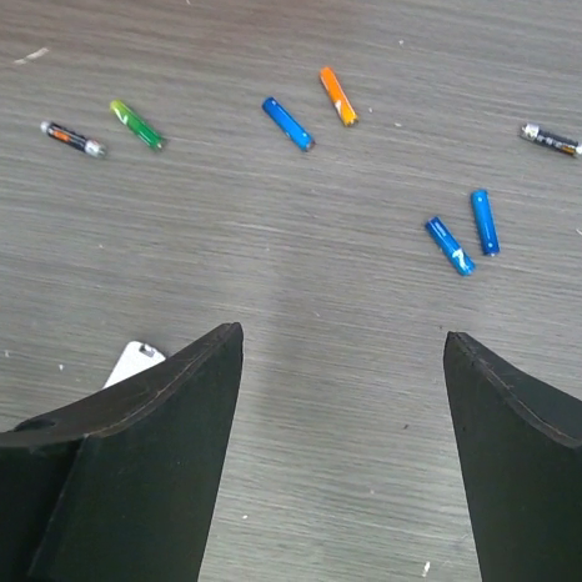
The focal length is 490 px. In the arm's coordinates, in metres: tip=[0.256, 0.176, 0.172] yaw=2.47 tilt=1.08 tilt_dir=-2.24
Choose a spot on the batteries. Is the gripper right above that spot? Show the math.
Batteries: at (287, 123)
Spot straight below the gripper: (344, 363)
Gap right in the picture ≈ -0.039 m
Gap up in the picture ≈ 0.154 m
Picture right, in the arm's axes = (cos(yaw), sin(yaw)) = (cos(2.47), sin(2.47)) = (-0.783, 0.622)
Picture up, in the arm's axes = (-sin(yaw), cos(yaw)) = (-0.622, -0.783)
Move = gap right × picture right + gap up × picture up = -0.039 × (-0.783, 0.622) + 0.154 × (-0.622, -0.783) = (-0.065, -0.145) m
New position = tip + move = (0.256, 0.176) + (-0.065, -0.145) = (0.191, 0.031) m
Distance to move = √((-0.065)² + (-0.145)²) = 0.159 m
Lined up (within 0.02 m)? 0.159 ≥ 0.02, so no
